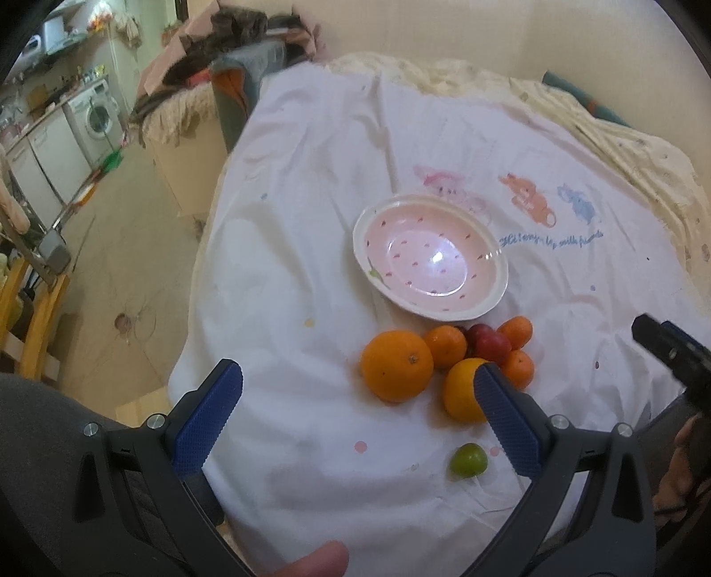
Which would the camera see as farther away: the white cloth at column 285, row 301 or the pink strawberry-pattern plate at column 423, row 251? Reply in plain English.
The pink strawberry-pattern plate lies farther out.
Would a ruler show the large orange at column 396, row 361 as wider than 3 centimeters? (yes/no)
Yes
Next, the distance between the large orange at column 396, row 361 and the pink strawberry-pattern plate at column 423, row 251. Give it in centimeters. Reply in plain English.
About 17.7 centimeters apart.
